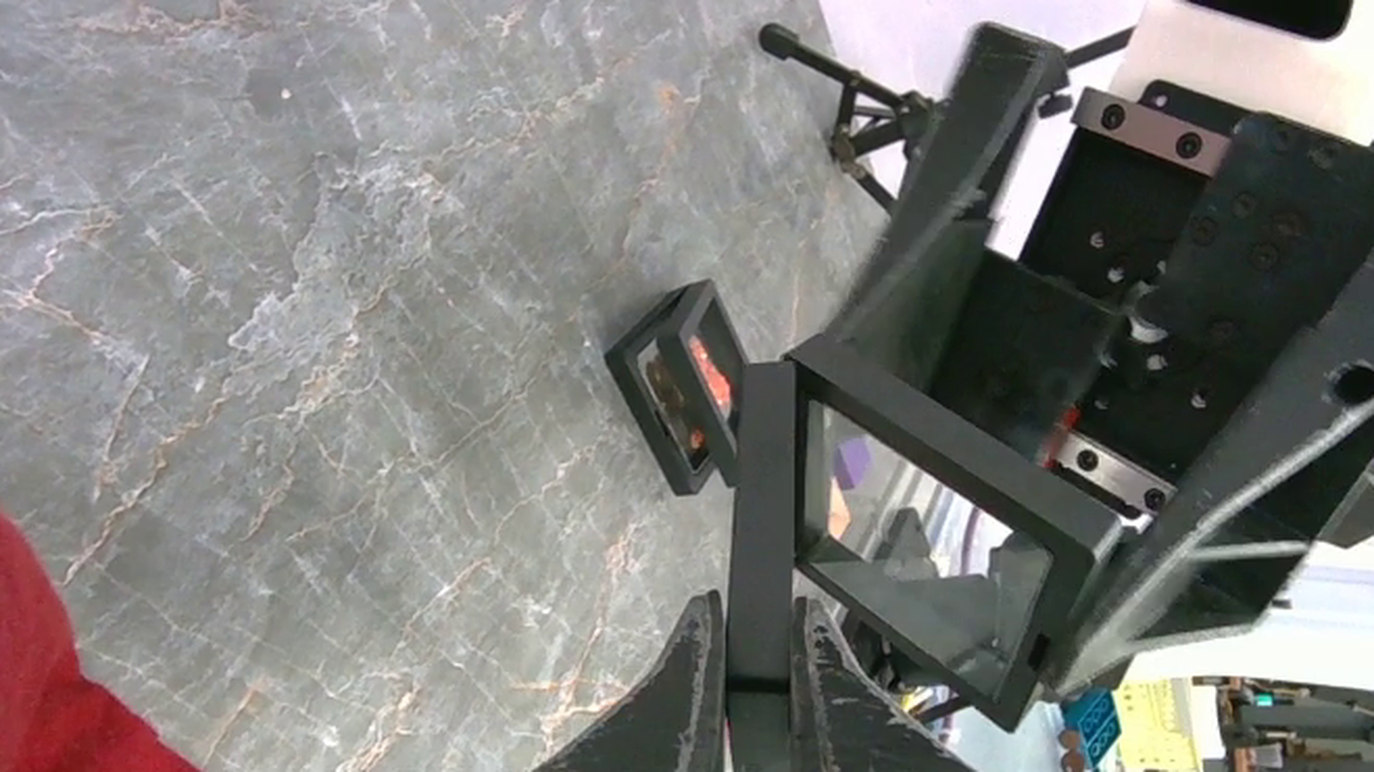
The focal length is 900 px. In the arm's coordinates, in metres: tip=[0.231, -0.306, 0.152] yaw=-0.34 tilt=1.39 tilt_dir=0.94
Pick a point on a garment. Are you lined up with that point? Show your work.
Garment: at (1, 729)
Spot straight below the gripper: (266, 687)
Gap right in the image ~ -0.077 m
Gap up in the image ~ -0.021 m
Image right, in the arm's axes = (cos(yaw), sin(yaw)) = (cos(-0.34), sin(-0.34)) = (0.943, -0.333)
Image up, in the arm's axes = (-sin(yaw), cos(yaw)) = (0.333, 0.943)
Move = gap right * image right + gap up * image up = -0.077 * (0.943, -0.333) + (-0.021) * (0.333, 0.943) = (-0.080, 0.006) m
Target = tip + move = (0.231, -0.306) + (-0.080, 0.006) = (0.151, -0.300) m
Distance to move = sqrt((-0.080)**2 + 0.006**2) = 0.080 m
Lined up (within 0.02 m)? 0.080 >= 0.02, so no
